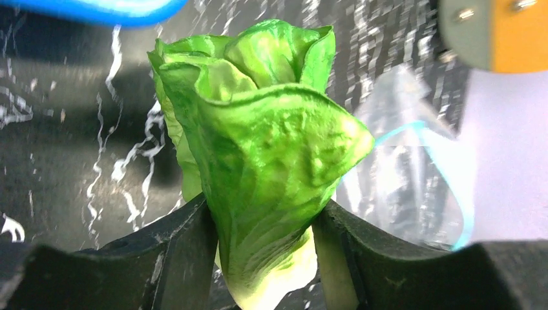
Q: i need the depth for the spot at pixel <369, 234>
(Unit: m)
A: around 0.083 m
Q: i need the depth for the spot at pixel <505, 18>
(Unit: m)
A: around 0.436 m
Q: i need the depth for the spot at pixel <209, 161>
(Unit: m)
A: around 0.093 m
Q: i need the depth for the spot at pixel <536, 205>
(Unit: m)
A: around 0.598 m
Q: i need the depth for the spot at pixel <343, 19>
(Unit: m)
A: around 0.391 m
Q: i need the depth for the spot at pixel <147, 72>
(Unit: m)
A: around 0.257 m
